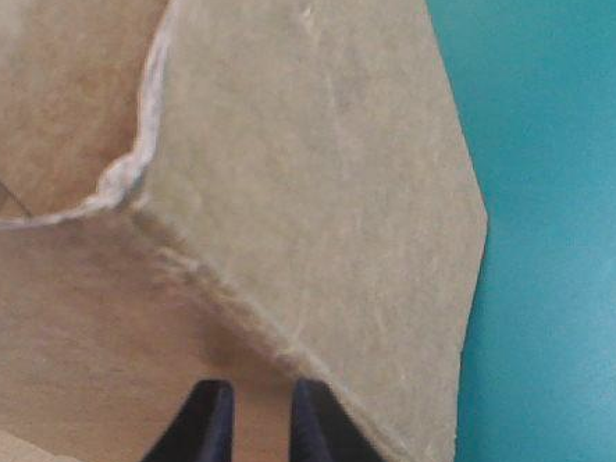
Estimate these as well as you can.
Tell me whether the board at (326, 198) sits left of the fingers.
No.
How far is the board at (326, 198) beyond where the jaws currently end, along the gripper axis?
0.9 inches.
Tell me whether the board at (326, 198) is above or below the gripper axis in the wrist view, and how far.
Up by 1.4 inches.
